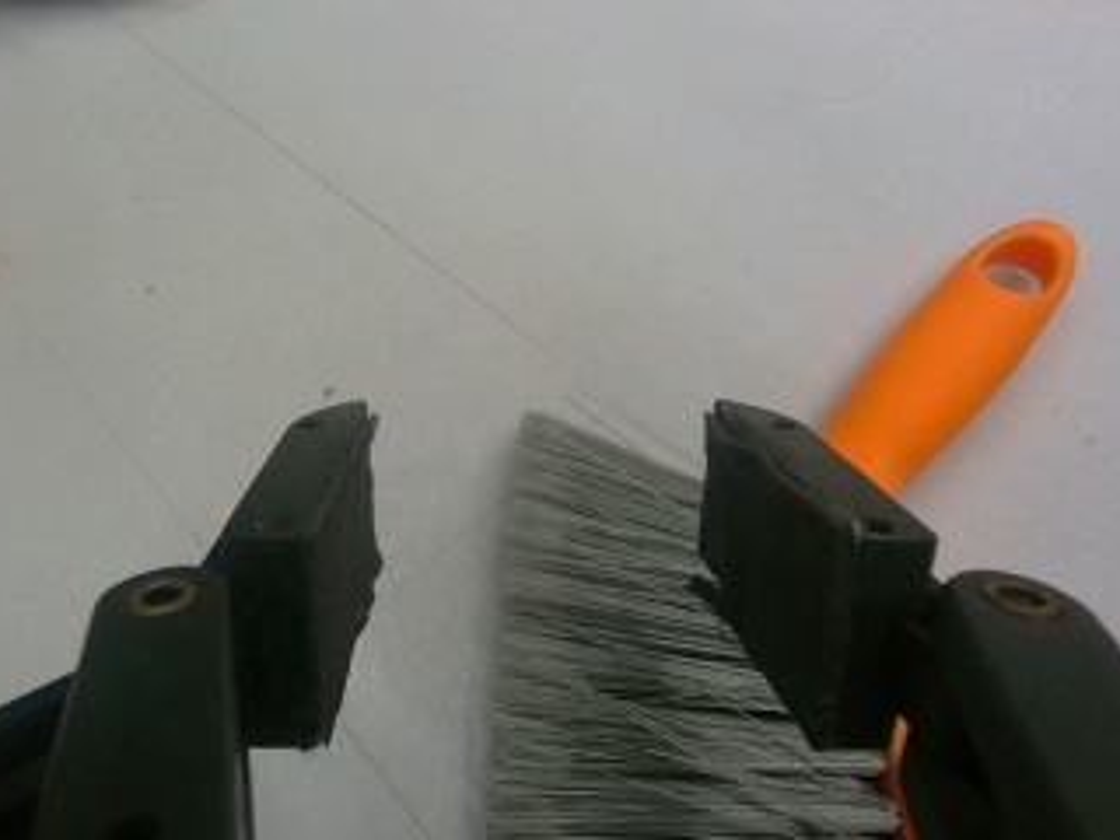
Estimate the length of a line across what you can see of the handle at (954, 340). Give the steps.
Physical span ≈ 2.5 cm
Edge pixels: (918, 308), (1002, 382)
Span in the image = √((1002 − 918)² + (382 − 308)²) = 112 px
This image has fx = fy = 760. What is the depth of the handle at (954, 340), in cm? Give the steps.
Depth = focal length × physical span / span in the image = 760 × 2.5 / 112 = 17.0 cm
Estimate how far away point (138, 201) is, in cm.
22.9
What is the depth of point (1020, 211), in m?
0.218
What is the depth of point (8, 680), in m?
0.149
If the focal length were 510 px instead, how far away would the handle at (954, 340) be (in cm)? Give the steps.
Depth = focal length × physical span / span in the image = 510 × 2.5 / 112 = 11.4 cm
